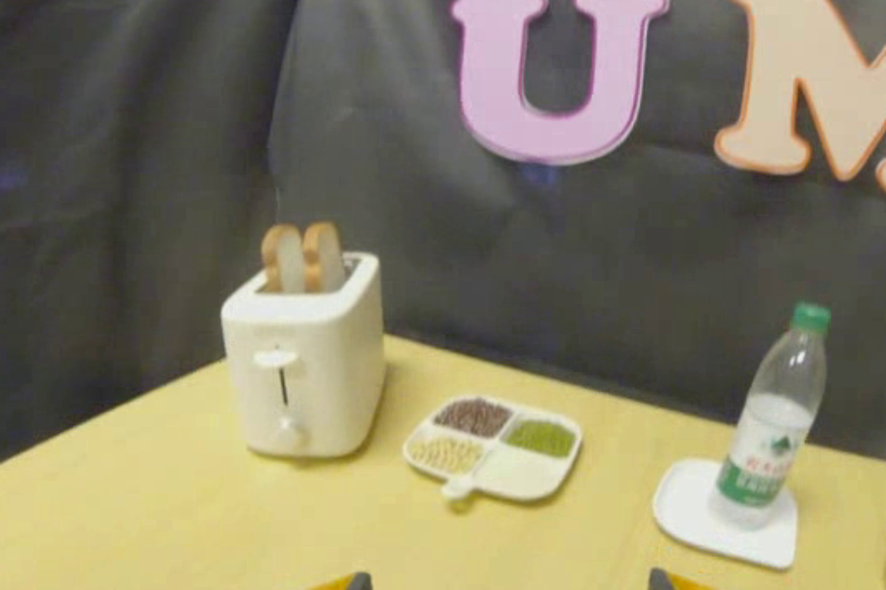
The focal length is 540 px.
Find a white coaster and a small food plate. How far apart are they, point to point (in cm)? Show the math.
White coaster: at (685, 516), depth ≈ 47.9 cm
Small food plate: at (492, 444), depth ≈ 55.3 cm
Gap in the image plane ≈ 19.7 cm
Depth gap = 55.3 − 47.9 = 7.4 cm
Distance = √(gap in the image plane² + depth gap²) = √(19.7² + 7.4²) = 21.0 cm
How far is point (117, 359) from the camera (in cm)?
76.5
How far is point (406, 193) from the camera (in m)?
0.78
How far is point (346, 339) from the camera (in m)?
0.48
